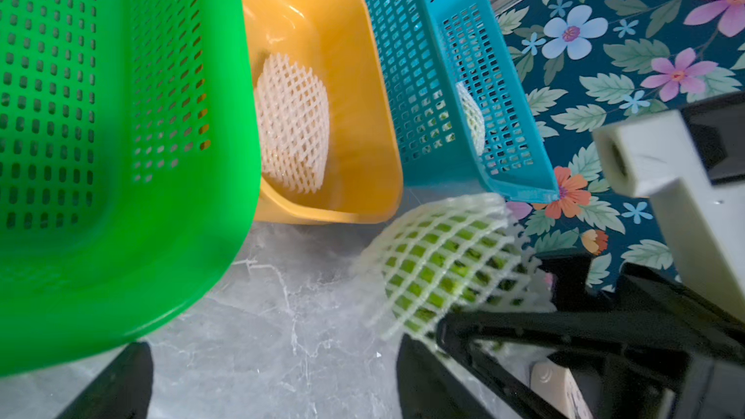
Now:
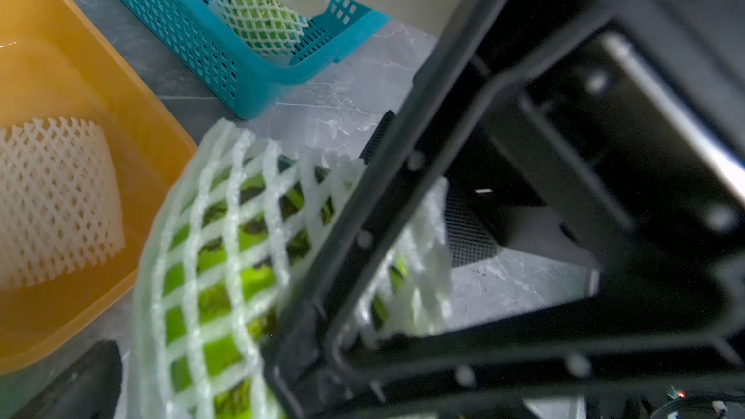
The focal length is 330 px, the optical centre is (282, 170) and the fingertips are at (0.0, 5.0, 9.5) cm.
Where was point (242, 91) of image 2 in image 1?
[427, 160]
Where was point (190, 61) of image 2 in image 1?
[393, 110]
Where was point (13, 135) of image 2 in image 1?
[294, 65]
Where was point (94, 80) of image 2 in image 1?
[332, 71]
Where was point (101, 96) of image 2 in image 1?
[328, 83]
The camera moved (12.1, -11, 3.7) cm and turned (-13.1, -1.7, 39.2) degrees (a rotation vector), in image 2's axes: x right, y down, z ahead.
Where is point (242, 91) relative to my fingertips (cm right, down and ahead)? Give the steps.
In image 1: (427, 160)
Lens distortion: small
Corrected for the turn = (427, 160) rotated by (13.1, 1.7, -39.2) degrees = (380, -14)
Shift in x = 380 - 242 = 138 px
Pixels from centre = 380 - 282 = 98 px
Depth = (focal length * move right - pixels from centre * move ahead) / shift = (330 * 12.1 - 98 * 3.7) / 138 = (3993 - 362.6) / 138 = 3630.4 / 138 = 26.3 cm
Right of the camera ≈ -3.2 cm
Down from the camera ≈ -5.9 cm
Offset = (right, down, depth) - fingertips = (-3.2, -5.9, 26.3) - (0.0, 5.0, 9.5) = (-3.2, -10.9, 16.8) cm
Is that point where the fingertips would close? no
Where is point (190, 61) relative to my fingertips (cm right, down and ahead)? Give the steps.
In image 1: (393, 110)
Lens distortion: small
Corrected for the turn = (393, 110) rotated by (13.1, 1.7, -39.2) degrees = (318, -36)
Shift in x = 318 - 190 = 128 px
Pixels from centre = 318 - 282 = 36 px
Depth = (focal length * move right - pixels from centre * move ahead) / shift = (330 * 12.1 - 36 * 3.7) / 128 = (3993 - 133.2) / 128 = 3859.8 / 128 = 30.2 cm
Right of the camera ≈ -8.4 cm
Down from the camera ≈ -9.4 cm
Offset = (right, down, depth) - fingertips = (-8.4, -9.4, 30.2) - (0.0, 5.0, 9.5) = (-8.4, -14.4, 20.7) cm
Is that point where the fingertips would close? no
